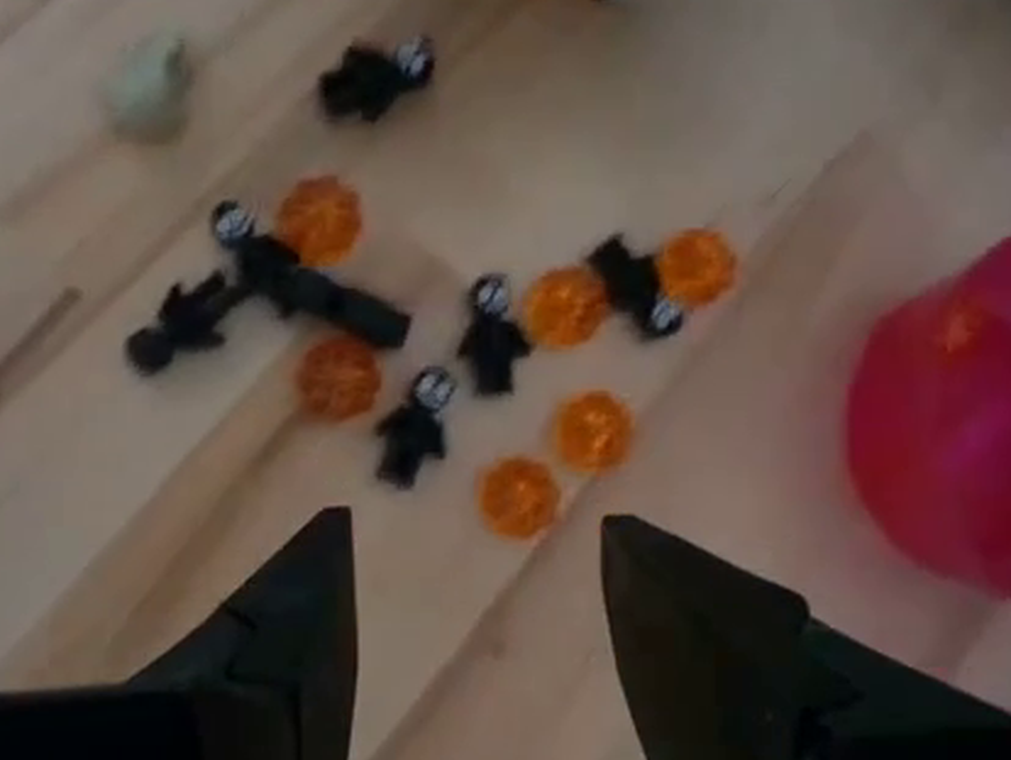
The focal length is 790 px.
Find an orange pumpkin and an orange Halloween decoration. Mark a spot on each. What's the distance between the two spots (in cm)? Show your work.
Orange pumpkin: pixel (338, 370), depth ~ 22.0 cm
Orange Halloween decoration: pixel (318, 230), depth ~ 22.3 cm
Offset across the image ~ 4.0 cm
Depth offset = 22.3 - 22.0 = 0.3 cm
Distance = sqrt(offset across the image**2 + depth offset**2) = sqrt(4.0**2 + 0.3**2) = 4.0 cm
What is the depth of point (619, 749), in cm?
23.5
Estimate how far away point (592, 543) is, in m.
0.239
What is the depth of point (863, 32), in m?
0.277
